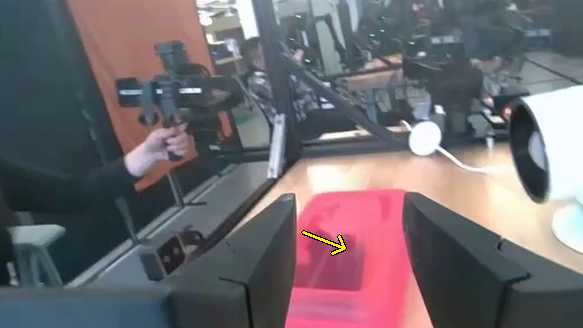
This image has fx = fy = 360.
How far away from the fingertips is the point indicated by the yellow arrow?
About 333 mm
